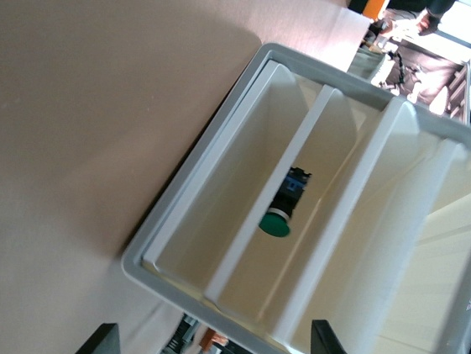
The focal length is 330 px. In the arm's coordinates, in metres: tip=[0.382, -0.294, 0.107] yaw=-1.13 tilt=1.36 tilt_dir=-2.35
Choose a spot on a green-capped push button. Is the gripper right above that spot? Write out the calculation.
Green-capped push button: at (281, 211)
Where the gripper would land: (47, 219)
Error right in the picture ≈ 0.125 m
Error up in the picture ≈ -0.157 m (measured in the arm's xy plane; from this camera angle, the point appears above the landing spot)
Picture right, in the arm's axes = (cos(yaw), sin(yaw)) = (cos(-1.13), sin(-1.13)) = (0.427, -0.904)
Picture up, in the arm's axes = (-sin(yaw), cos(yaw)) = (0.904, 0.427)
Move = error right × picture right + error up × picture up = 0.125 × (0.427, -0.904) + (-0.157) × (0.904, 0.427) = (-0.089, -0.180) m
New position = tip + move = (0.382, -0.294) + (-0.089, -0.180) = (0.293, -0.474) m
Distance to move = √((-0.089)² + (-0.180)²) = 0.201 m
Lined up (within 0.02 m)? 0.201 ≥ 0.02, so no
